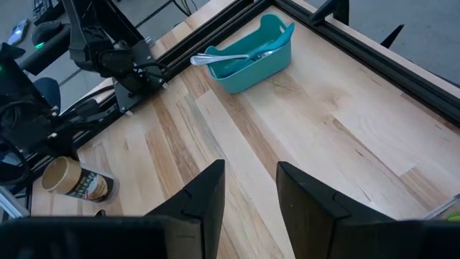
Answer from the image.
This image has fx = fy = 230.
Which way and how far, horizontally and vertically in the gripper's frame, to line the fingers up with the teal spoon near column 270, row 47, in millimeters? 58mm right; 48mm up.
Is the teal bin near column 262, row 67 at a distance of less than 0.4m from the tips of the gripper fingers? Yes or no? Yes.
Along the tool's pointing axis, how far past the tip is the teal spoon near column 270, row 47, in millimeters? Roughly 331mm.
